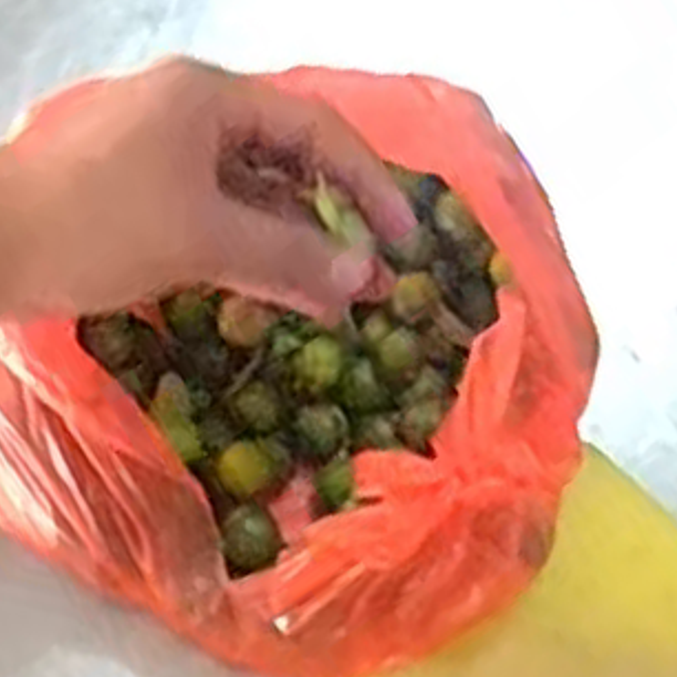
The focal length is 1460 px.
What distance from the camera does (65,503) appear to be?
1.805ft

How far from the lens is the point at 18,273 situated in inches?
17.24

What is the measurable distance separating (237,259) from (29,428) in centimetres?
13.5

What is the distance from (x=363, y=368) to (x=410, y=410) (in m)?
0.026

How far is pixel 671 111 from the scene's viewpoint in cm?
69.5

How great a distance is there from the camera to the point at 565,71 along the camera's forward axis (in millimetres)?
693

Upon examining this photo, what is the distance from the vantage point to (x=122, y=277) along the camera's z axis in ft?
1.494

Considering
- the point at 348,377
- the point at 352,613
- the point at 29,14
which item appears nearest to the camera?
the point at 352,613

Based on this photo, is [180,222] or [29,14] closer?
[180,222]

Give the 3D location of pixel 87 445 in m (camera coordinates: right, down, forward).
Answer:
(-0.094, 0.040, 0.544)

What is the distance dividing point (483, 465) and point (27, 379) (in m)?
0.172

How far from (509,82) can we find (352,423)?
18.9cm

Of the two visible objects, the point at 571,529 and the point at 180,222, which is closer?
the point at 180,222

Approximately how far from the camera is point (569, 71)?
69.5cm

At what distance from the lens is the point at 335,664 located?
22.08 inches

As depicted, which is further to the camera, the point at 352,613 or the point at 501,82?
the point at 501,82

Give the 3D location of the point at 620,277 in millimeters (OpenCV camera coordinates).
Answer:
(125, -27, 654)

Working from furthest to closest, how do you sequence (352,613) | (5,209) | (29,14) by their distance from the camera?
(29,14)
(352,613)
(5,209)

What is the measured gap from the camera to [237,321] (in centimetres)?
58.9

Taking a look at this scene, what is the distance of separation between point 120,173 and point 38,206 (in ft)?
0.092

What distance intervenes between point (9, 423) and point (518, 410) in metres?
0.197

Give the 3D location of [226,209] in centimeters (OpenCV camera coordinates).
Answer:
(-3.6, -4.1, 46.5)

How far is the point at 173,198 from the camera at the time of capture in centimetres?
45.5
